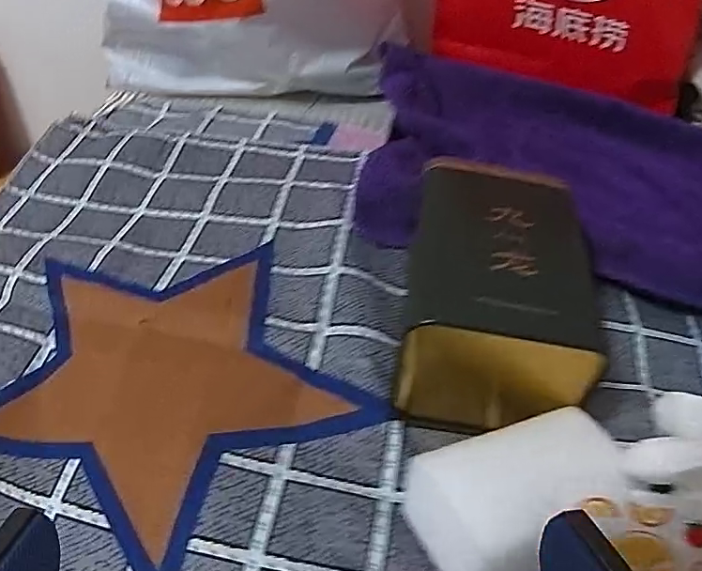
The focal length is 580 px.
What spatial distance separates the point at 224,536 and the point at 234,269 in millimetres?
150

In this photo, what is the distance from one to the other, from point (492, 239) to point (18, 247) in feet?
0.858

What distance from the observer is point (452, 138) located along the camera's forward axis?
1.240 ft

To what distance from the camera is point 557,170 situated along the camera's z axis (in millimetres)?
395

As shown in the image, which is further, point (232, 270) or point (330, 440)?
point (232, 270)

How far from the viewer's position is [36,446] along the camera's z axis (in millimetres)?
213

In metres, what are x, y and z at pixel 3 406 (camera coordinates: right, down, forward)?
(-0.157, 0.052, 0.223)

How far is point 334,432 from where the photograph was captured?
0.235 m

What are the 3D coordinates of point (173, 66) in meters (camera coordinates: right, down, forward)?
(-0.143, -0.186, 0.441)

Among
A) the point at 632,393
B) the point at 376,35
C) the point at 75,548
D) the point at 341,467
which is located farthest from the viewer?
the point at 376,35

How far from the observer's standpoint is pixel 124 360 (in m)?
0.251

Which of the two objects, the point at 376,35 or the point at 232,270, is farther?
the point at 376,35

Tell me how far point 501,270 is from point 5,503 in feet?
0.728

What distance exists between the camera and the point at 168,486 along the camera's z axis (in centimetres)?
20.7

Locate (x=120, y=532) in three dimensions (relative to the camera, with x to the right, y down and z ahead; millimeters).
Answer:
(-87, 92, 191)

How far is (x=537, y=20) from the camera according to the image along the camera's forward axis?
1.399 feet

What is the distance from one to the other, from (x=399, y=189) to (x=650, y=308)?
0.532ft

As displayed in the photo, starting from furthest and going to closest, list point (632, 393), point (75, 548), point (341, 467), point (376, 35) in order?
point (376, 35) > point (632, 393) > point (341, 467) > point (75, 548)

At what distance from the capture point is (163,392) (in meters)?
0.241

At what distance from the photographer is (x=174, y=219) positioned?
0.339m

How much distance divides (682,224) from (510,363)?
0.819ft

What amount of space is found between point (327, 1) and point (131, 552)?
0.370 m

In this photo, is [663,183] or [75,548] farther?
[663,183]
